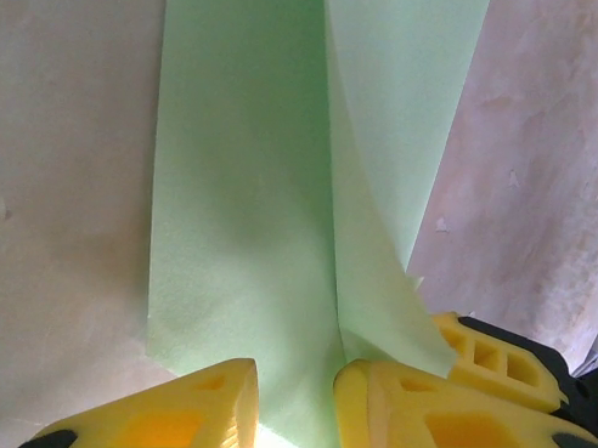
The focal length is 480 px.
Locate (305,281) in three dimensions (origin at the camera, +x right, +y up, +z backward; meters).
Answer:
(0.002, -0.015, -0.128)

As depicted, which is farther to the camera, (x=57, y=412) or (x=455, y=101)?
(x=455, y=101)

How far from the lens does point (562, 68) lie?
191 millimetres

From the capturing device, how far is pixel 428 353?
121 millimetres

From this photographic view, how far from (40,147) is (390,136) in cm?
8.7

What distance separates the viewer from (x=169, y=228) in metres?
0.094

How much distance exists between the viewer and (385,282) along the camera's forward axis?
0.124 m

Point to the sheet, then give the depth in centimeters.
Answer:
(246, 157), 9.9 centimeters

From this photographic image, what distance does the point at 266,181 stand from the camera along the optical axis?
106 mm

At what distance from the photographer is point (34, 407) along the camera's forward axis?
0.295 ft

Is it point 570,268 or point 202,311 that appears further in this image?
point 570,268

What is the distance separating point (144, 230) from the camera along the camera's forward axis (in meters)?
0.090

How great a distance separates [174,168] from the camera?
8.9 cm

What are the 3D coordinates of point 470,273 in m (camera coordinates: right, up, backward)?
(0.076, -0.022, -0.211)

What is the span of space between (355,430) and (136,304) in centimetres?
7.6

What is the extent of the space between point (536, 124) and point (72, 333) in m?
0.187

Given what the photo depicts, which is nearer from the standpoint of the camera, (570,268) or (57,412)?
(57,412)
